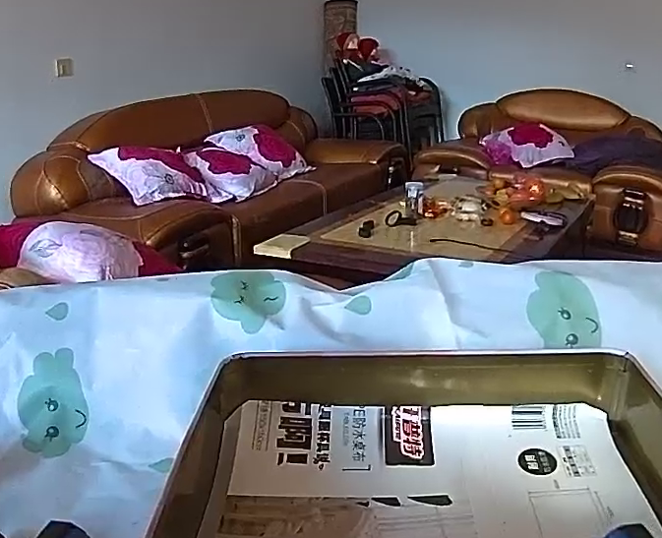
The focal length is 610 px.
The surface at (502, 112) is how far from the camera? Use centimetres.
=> approx. 387 cm
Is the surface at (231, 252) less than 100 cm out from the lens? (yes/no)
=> no
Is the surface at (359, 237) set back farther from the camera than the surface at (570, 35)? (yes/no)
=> no
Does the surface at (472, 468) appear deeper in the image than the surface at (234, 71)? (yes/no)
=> no
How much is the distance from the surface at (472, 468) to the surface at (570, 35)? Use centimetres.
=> approx. 434 cm
